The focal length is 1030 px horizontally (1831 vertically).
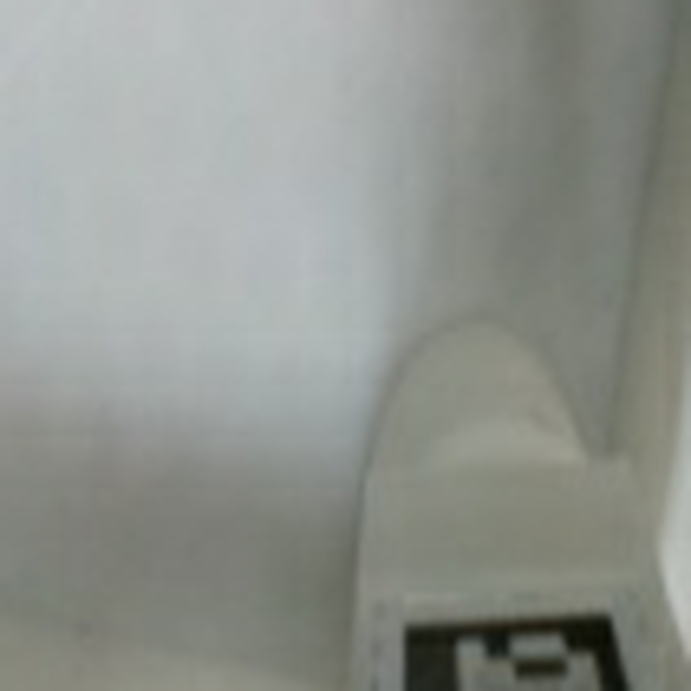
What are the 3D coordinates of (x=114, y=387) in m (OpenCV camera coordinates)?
(-0.032, 0.003, 0.148)

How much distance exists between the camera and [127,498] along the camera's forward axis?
15.0 centimetres

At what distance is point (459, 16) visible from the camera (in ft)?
0.463

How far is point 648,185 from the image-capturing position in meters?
0.144

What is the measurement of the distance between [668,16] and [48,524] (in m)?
0.095

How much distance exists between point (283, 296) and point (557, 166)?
0.040 meters

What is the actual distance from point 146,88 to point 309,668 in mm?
52

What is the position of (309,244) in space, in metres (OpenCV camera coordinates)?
(-0.005, -0.008, 0.145)

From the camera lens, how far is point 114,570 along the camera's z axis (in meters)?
0.151

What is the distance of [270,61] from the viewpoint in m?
0.142

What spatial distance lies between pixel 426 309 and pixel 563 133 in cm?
2.4

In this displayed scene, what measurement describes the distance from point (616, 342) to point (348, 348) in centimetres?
3.9

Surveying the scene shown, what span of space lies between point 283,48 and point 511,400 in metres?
0.040

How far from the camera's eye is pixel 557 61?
142mm

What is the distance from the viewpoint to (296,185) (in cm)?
14.4

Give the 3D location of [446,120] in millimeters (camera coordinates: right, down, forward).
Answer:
(14, -17, 143)

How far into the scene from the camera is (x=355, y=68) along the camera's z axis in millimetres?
142

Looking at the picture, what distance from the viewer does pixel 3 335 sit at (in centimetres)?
14.7
